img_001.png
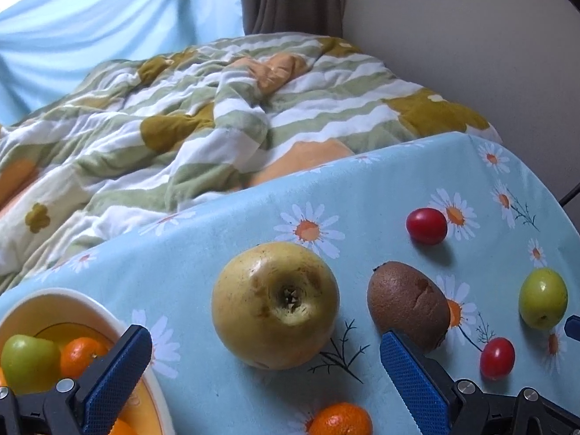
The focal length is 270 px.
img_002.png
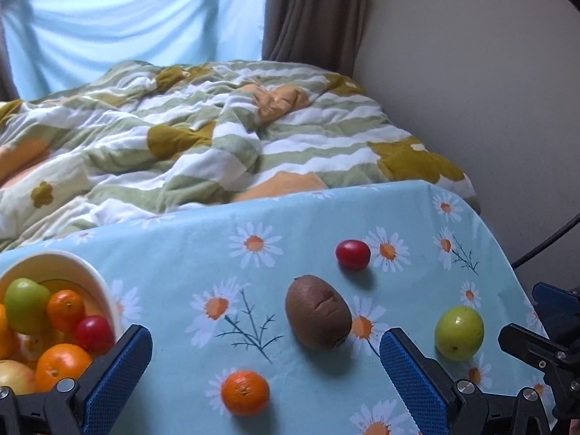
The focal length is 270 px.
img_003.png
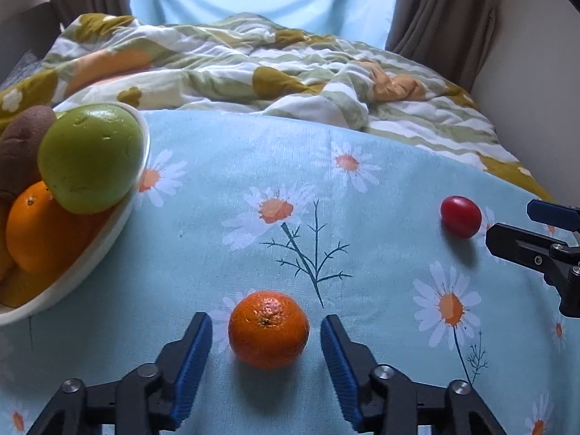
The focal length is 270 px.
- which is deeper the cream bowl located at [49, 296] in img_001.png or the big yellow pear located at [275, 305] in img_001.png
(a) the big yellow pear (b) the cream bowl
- (b)
